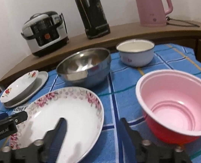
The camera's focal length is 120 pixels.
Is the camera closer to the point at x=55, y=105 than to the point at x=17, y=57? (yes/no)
Yes
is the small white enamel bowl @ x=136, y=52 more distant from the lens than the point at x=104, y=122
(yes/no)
Yes
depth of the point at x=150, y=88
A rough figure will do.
6 inches
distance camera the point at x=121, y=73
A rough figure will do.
11 inches
